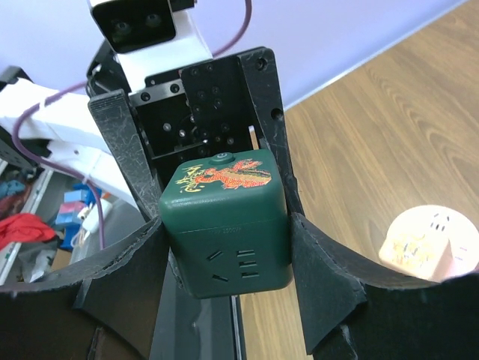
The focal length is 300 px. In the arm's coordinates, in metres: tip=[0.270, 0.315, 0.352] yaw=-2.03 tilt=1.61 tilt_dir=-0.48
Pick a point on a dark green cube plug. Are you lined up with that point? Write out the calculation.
Dark green cube plug: at (223, 213)
Spot straight below the gripper: (230, 220)
Gap right in the image ~ 0.009 m, ignoring height (the point only appears left of the landing spot because of the viewpoint)
Gap up in the image ~ -0.012 m, ignoring height (the point only appears above the landing spot because of the viewpoint)
Image right, in the arm's axes = (cos(yaw), sin(yaw)) = (cos(-2.03), sin(-2.03)) = (-0.443, -0.896)
Image up, in the arm's axes = (-sin(yaw), cos(yaw)) = (0.896, -0.443)
Move = gap right * image right + gap up * image up = 0.009 * (-0.443, -0.896) + (-0.012) * (0.896, -0.443) = (-0.015, -0.003) m
New position = tip + move = (0.270, 0.315) + (-0.015, -0.003) = (0.255, 0.312) m
Distance to move = sqrt((-0.015)**2 + (-0.003)**2) = 0.015 m
Lined up (within 0.02 m)? 0.015 < 0.02, so yes
